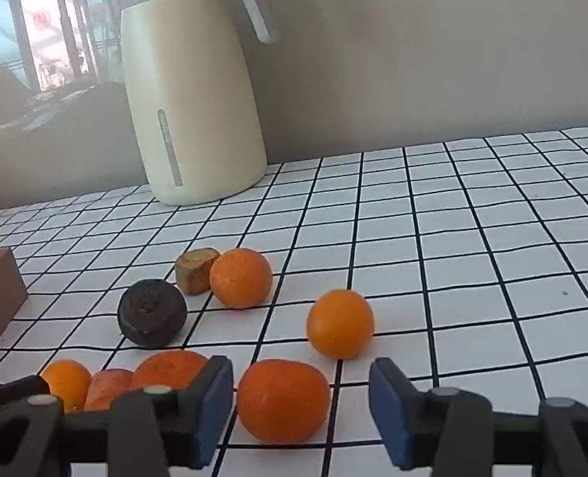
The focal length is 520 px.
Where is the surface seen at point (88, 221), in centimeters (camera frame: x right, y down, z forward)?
(-23.3, -2.0, 57.0)

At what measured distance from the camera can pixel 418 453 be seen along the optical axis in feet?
0.295

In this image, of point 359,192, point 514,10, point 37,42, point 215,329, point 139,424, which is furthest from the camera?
point 37,42

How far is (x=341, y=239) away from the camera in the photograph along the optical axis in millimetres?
400

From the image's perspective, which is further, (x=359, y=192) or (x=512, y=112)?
(x=512, y=112)

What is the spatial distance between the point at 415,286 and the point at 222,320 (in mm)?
121

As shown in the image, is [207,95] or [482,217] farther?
[207,95]

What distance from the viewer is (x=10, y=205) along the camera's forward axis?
754 mm

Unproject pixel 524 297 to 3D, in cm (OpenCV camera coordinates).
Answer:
(13.1, 3.4, 28.0)

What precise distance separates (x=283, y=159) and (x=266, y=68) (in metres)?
0.115

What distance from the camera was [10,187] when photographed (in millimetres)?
740

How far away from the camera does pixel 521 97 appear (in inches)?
22.53

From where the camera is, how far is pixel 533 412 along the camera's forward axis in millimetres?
200

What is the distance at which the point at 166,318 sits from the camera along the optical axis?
0.996ft

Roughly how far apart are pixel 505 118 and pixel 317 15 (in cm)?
25.4

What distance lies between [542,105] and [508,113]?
4.5 centimetres

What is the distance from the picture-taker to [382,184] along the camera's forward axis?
0.495 meters

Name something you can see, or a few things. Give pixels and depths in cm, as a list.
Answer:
- tangerine (284, 400): 20.6 cm
